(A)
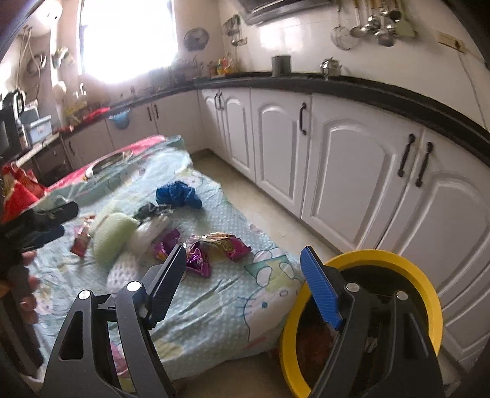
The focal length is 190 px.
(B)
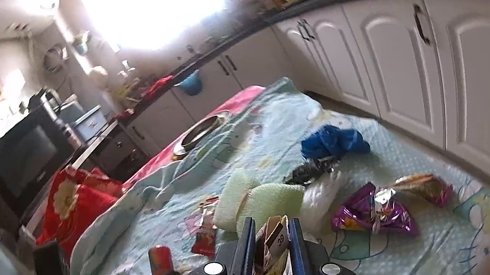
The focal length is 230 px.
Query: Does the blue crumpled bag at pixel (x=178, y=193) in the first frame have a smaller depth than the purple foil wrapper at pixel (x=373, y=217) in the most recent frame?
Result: no
